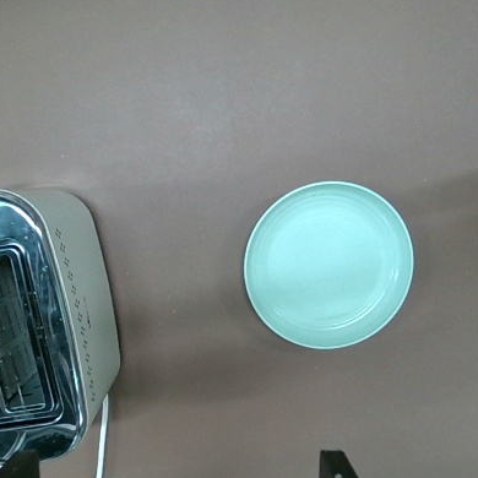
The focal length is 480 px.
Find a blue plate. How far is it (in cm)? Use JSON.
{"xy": [327, 254], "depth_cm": 57.1}
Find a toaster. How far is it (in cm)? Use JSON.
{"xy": [17, 251], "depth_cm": 39.3}
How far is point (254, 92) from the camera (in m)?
0.541
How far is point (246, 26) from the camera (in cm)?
52.8
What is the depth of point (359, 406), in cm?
61.1
